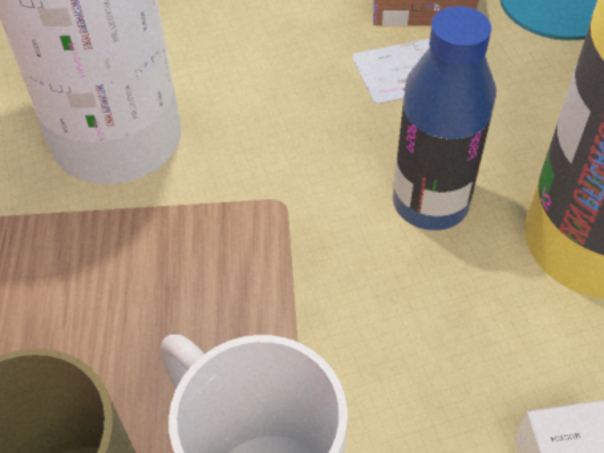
[request] Find the depth of the bottle at [445, 121]. Give it in m. Return JSON.
[reply] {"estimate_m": 0.423}
[request] Distance from the bottle at [445, 121] to the surface at [343, 190] in m? Return JSON.
[reply] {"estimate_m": 0.112}
[request] Which of these two is further from the camera: the surface at [539, 21], the surface at [106, 98]? Return JSON.
[reply] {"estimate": "surface at [539, 21]"}
